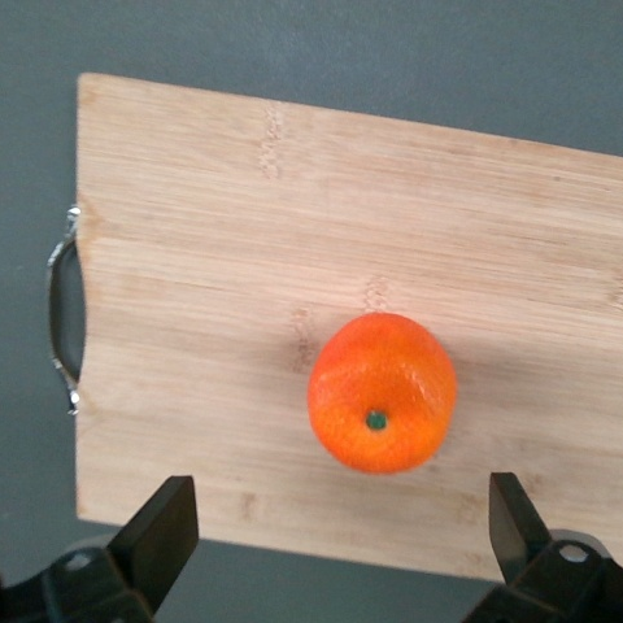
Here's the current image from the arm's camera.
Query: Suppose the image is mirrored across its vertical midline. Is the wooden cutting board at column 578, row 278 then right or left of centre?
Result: left
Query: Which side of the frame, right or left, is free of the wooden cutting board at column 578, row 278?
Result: left
